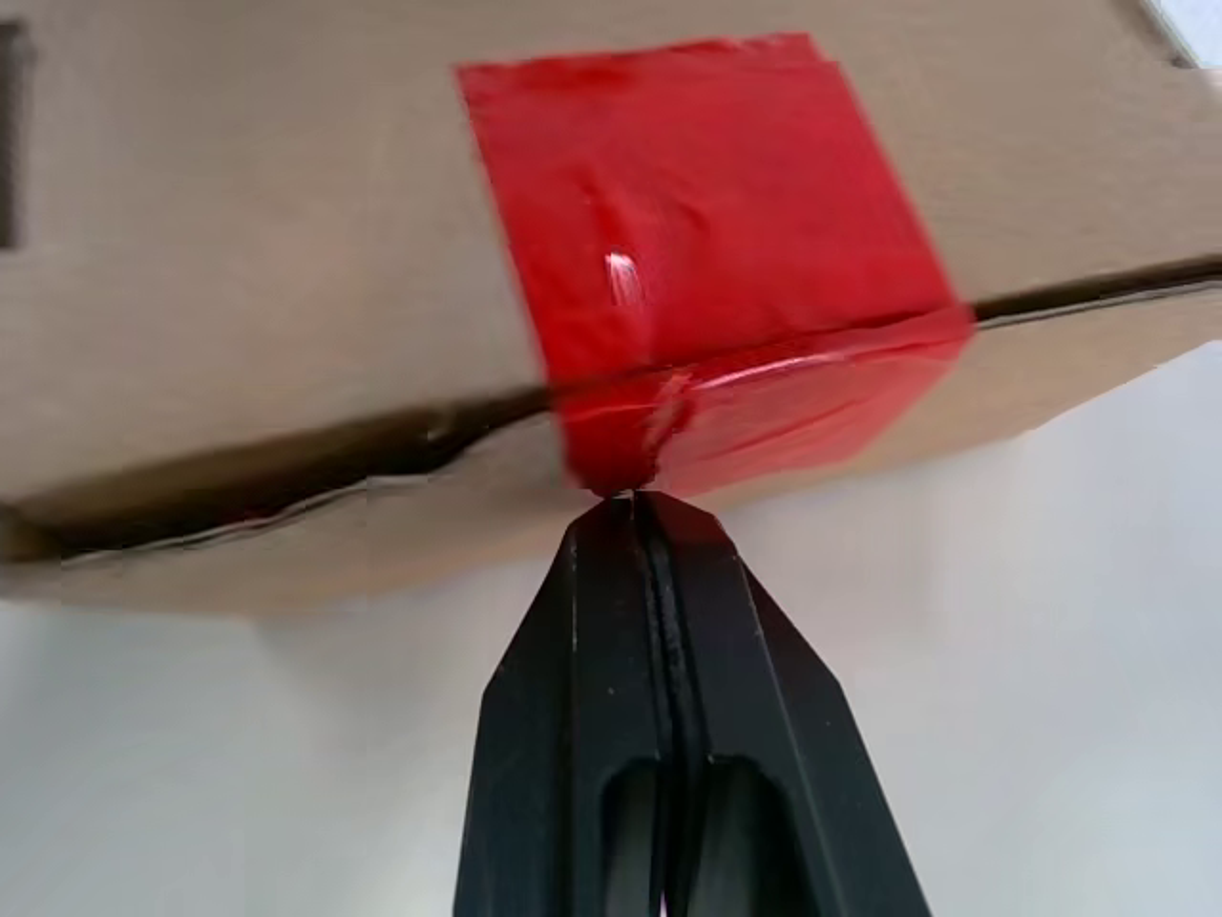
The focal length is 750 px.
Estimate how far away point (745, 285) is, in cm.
7.6
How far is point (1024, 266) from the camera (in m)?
0.083
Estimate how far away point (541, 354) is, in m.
0.073
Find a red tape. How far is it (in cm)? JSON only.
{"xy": [699, 247], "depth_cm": 7.8}
